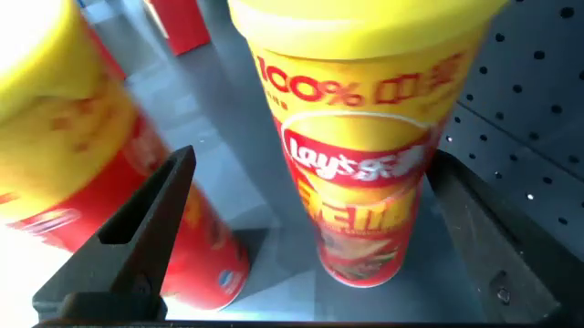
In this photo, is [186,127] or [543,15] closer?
[543,15]

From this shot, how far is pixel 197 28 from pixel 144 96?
119mm

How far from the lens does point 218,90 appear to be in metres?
0.382

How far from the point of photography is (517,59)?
0.186 m

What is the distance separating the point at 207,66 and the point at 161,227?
363mm

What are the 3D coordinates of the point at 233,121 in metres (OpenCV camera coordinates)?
(-0.064, -0.049, 0.349)

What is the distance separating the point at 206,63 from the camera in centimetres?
41.4

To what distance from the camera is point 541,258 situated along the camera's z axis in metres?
0.067

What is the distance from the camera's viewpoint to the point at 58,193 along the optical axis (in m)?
0.087

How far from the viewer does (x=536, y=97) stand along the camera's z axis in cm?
18.8

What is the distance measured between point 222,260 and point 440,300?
164mm

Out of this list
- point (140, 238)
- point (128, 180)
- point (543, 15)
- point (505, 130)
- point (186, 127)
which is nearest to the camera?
point (140, 238)

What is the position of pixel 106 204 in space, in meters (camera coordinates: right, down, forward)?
(-0.061, 0.014, 0.101)

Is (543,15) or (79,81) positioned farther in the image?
(543,15)

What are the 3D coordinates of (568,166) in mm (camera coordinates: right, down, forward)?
(184, 1, 193)

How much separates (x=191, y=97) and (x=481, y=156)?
32.4 cm

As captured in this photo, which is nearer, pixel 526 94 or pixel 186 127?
pixel 526 94

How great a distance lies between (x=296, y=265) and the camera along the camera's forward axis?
0.247m

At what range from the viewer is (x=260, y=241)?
26.2 centimetres

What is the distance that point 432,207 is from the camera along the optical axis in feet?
0.853

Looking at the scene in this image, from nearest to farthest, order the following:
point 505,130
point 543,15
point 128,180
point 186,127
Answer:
point 128,180
point 543,15
point 505,130
point 186,127

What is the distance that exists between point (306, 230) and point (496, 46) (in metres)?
0.194

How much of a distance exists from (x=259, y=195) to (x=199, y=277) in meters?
0.119
